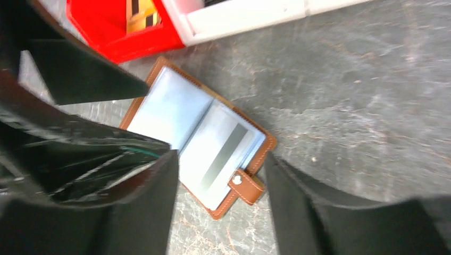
Question: How far in the gripper's pointing direction does the brown holder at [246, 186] lie beyond the fingertips? Answer in millimeters.
Answer: 13 mm.

Question: How far should the hand move laterally to line up with the brown holder?
Options: 22 mm to the left | 22 mm to the right
Answer: 22 mm to the right

